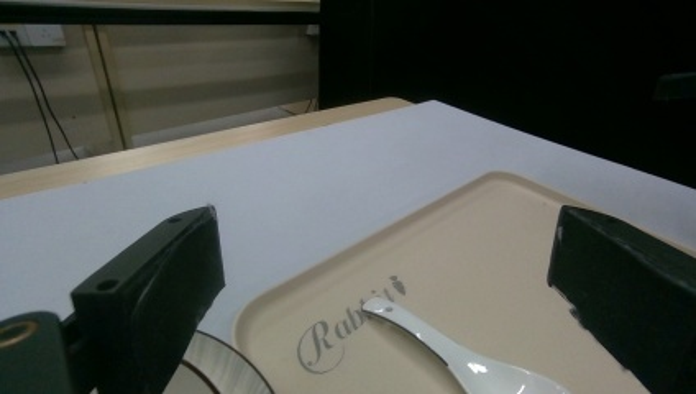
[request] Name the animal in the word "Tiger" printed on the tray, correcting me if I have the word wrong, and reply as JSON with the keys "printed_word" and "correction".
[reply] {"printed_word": "Rabbit", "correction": "The word printed on the tray is Rabbit, not Tiger."}
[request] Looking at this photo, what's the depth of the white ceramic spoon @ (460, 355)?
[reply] Close to 219 millimeters.
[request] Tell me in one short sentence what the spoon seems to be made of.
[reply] The spoon seems to be made of glossy ceramic.
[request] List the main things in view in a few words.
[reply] Tray, spoon, round-rimmed object, table, gripper fingers, cables, wall socket
